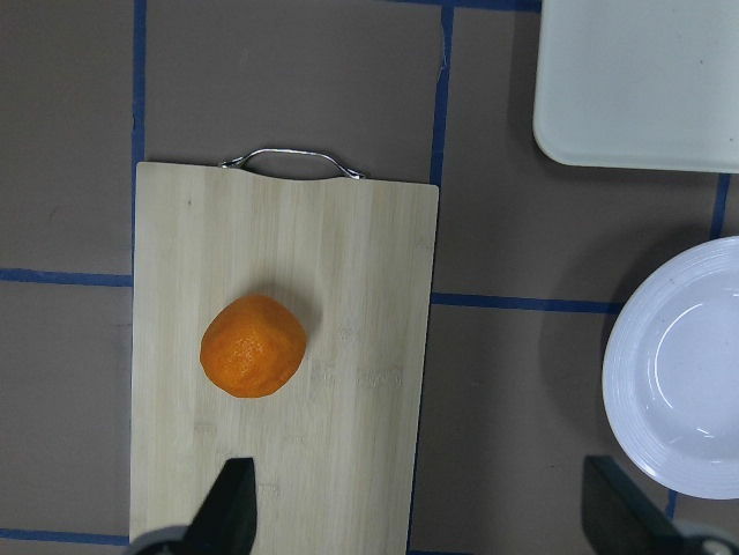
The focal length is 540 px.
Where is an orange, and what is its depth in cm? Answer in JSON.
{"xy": [253, 346], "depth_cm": 38.1}
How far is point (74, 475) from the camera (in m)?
0.47
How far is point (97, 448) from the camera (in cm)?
47.1
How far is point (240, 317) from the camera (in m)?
0.39
